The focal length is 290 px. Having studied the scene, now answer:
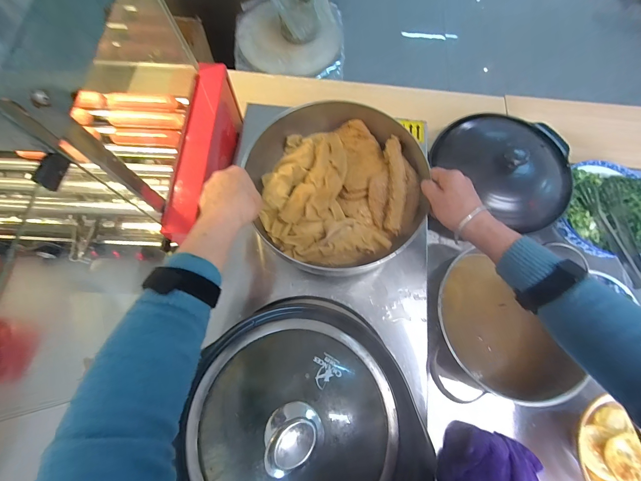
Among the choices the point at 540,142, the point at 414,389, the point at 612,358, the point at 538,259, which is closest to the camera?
the point at 612,358

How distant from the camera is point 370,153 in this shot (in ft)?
1.727

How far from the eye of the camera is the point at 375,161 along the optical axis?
1.698 ft

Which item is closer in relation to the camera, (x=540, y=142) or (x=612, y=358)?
(x=612, y=358)

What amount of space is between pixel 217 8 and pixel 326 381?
1.440m

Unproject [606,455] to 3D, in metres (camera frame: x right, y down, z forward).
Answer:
(0.468, 0.352, 0.475)

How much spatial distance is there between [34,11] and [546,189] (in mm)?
777

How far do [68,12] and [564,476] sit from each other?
0.951 meters

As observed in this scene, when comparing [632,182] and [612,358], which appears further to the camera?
[632,182]

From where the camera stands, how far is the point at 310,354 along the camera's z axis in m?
0.381

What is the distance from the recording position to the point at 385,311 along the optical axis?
0.486m

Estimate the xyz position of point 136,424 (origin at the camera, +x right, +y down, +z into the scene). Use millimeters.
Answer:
(-121, 121, 192)

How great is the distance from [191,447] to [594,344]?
1.466 ft

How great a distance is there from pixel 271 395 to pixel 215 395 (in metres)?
0.068

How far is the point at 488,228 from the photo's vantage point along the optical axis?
0.365 metres

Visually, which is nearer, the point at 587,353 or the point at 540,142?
the point at 587,353

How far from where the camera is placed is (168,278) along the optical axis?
26.2cm

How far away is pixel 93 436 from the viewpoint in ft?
0.583

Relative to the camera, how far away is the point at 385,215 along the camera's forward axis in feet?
1.626

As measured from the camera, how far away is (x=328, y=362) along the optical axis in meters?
0.365

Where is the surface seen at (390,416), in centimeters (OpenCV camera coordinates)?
(8.7, 22.0, 36.4)

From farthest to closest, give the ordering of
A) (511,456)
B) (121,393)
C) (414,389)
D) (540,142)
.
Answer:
(540,142), (511,456), (414,389), (121,393)

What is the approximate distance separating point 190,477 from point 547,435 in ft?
2.055
